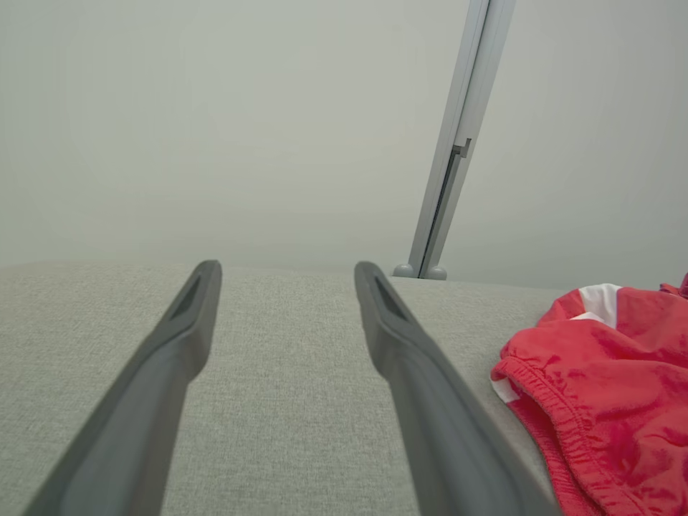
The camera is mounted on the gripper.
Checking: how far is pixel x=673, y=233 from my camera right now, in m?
0.793 m

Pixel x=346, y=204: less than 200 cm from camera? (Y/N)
Y

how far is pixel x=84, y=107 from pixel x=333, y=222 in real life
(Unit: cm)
50.9 cm

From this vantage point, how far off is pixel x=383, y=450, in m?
0.228 m

